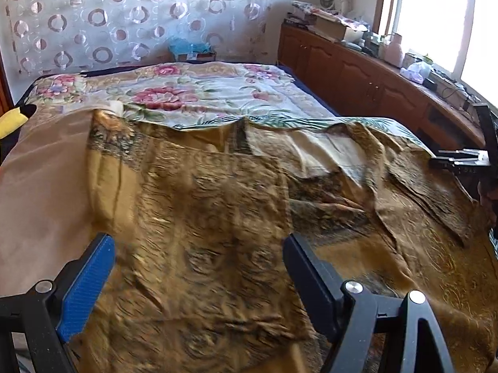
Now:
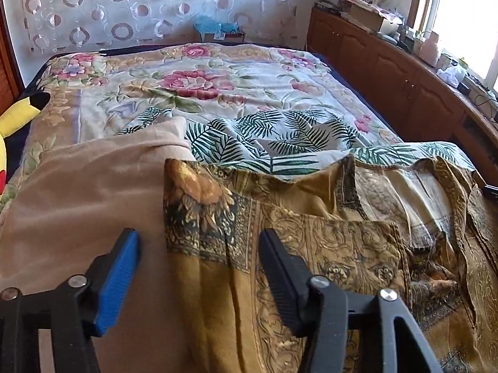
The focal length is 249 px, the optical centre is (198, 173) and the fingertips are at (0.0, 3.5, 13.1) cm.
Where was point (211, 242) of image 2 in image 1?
[110, 147]
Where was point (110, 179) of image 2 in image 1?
[66, 130]
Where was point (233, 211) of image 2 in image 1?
[133, 139]
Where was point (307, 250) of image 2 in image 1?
[184, 165]
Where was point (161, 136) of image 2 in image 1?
[98, 106]
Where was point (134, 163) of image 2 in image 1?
[80, 120]
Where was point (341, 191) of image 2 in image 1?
[233, 141]
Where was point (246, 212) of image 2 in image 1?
[142, 141]
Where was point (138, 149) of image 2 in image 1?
[83, 113]
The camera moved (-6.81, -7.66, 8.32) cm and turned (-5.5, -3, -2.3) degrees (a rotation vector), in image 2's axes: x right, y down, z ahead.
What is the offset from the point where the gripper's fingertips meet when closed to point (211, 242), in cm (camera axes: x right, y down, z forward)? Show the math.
Match in image 1: (110, 147)
Lens distortion: small
Without the rotation = (110, 147) rotated by (5.5, 3, 2.3) degrees = (125, 120)
Parallax in y = 120 - 242 = -122 px
Pixels from centre = 120 - 173 = -53 px
Depth = (focal length × move down - pixels from centre × move ahead) / parallax = (249 × (-7.66) - (-53) × 8.32) / (-122) = (-1907.34 - (-440.96)) / (-122) = -1466.38 / (-122) = 12.0 cm
Right of the camera = (x - centre x) × depth / focal length = (211 - 198) × 12.0 / 249 = 0.6 cm
Down from the camera = (y - centre y) × depth / focal length = (242 - 173) × 12.0 / 249 = 3.3 cm
From the fingertips = (right, down, depth) - fingertips = (0.6, 3.3, 12.0) - (0.0, 3.5, 13.1) = (0.6, -0.2, -1.1) cm
Would closing now pinch that exact spot? yes
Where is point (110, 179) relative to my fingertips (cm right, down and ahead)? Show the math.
Match in image 1: (66, 130)
Lens distortion: too large to triangulate
Depth by eye ≈ 14.2 cm
Right of the camera ≈ -5.3 cm
Down from the camera ≈ 0.4 cm
From the fingertips = (right, down, depth) - fingertips = (-5.3, 0.4, 14.2) - (0.0, 3.5, 13.1) = (-5.3, -3.1, 1.1) cm
Would closing now pinch that exact spot? no
